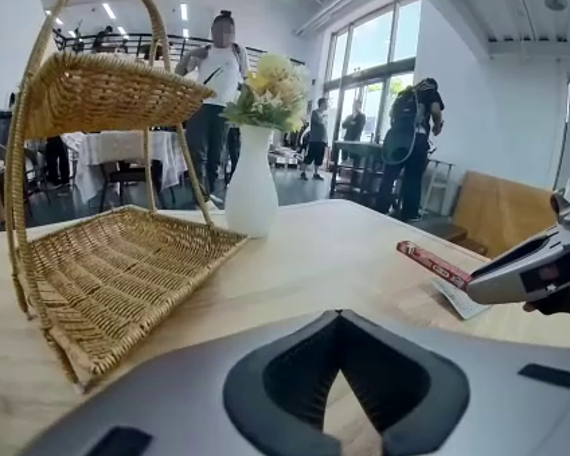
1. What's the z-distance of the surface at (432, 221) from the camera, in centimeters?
212.3 centimeters
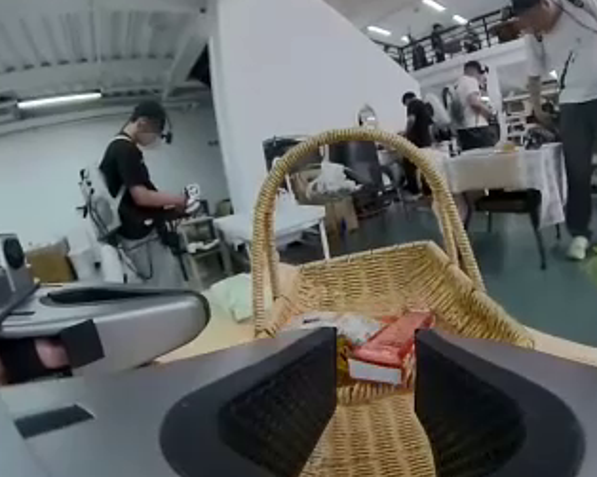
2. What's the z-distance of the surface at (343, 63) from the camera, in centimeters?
313.8 centimeters
